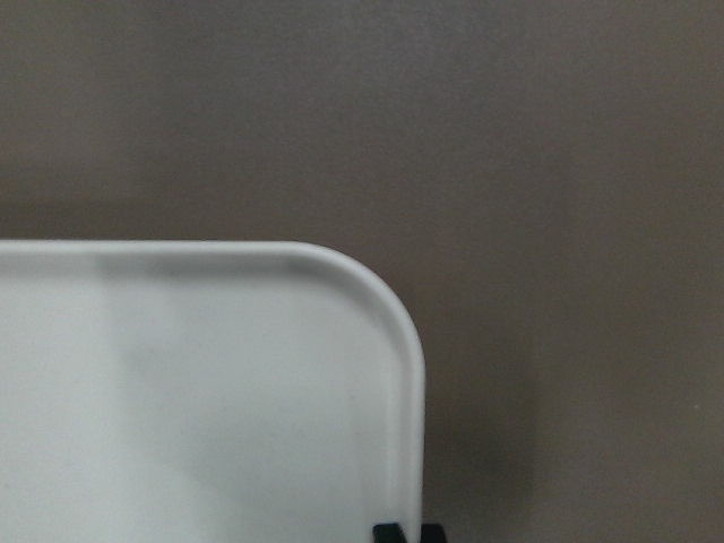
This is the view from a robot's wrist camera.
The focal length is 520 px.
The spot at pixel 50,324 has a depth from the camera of 160 millimetres.
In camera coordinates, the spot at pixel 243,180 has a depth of 157 millimetres.
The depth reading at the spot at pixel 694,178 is 154 millimetres.
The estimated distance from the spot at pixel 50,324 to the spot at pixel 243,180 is 74 millimetres.
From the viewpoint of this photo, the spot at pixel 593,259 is 159 millimetres away.
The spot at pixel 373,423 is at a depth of 165 millimetres.
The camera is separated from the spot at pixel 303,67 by 152 millimetres.
